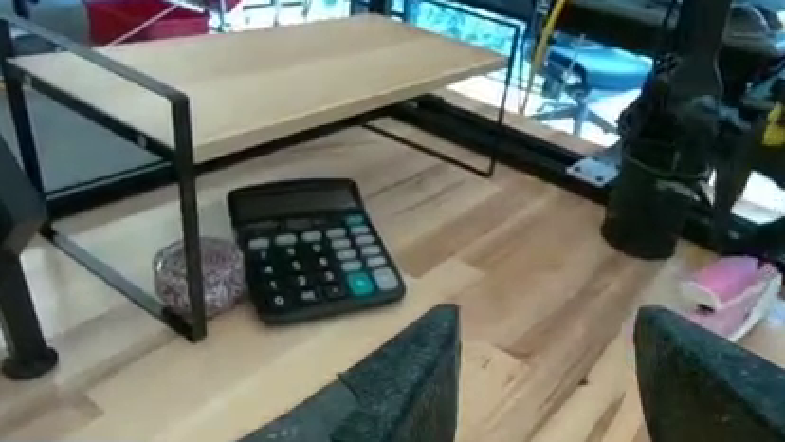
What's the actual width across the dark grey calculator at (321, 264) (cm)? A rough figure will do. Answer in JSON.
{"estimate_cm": 11}
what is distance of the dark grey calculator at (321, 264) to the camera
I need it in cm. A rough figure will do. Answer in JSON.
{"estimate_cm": 51}
